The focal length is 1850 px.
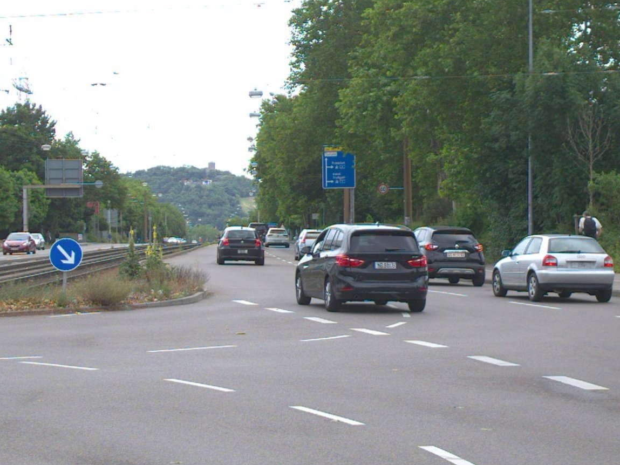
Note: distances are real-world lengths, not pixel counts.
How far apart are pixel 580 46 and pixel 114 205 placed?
1568 inches

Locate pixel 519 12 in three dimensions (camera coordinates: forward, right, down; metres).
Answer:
(66.08, 7.45, -7.79)

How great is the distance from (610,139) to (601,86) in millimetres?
1874

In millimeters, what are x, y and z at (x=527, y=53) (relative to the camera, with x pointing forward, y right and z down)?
(66991, 7866, -6420)

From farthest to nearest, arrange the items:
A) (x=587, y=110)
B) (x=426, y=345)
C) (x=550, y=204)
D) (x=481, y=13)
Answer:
1. (x=481, y=13)
2. (x=550, y=204)
3. (x=587, y=110)
4. (x=426, y=345)

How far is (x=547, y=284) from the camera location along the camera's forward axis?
3915 cm

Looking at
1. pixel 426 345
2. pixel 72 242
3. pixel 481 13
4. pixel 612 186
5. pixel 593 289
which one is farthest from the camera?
pixel 481 13

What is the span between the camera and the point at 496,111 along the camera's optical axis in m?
70.6

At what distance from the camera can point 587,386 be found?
18488mm

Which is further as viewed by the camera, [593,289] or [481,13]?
[481,13]

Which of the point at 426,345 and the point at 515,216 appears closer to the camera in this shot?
the point at 426,345

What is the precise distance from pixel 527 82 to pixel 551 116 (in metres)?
7.94

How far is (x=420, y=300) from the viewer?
1292 inches

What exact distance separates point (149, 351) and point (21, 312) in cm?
874

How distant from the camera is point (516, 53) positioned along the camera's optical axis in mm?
66869

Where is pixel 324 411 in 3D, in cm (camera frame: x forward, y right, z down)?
(1598, 13, 154)

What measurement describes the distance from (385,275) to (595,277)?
7449mm

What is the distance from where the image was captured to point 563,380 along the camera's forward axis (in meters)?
19.3

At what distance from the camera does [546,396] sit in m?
17.4

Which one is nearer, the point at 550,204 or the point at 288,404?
the point at 288,404

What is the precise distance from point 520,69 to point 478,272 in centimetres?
2055

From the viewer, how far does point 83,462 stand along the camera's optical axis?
12525mm

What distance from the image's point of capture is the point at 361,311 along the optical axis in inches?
1291
